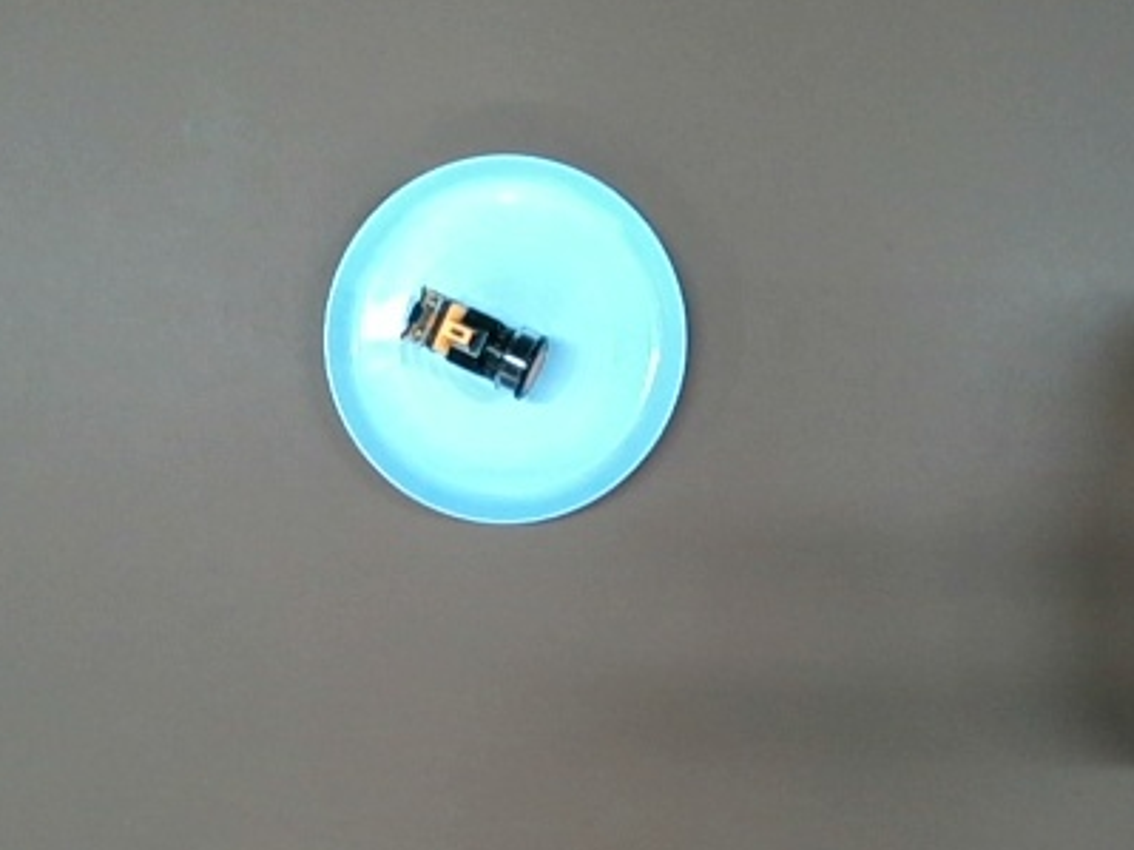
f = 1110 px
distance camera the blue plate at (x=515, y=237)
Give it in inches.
22.4 inches
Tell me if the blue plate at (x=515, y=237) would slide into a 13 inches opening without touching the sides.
Yep
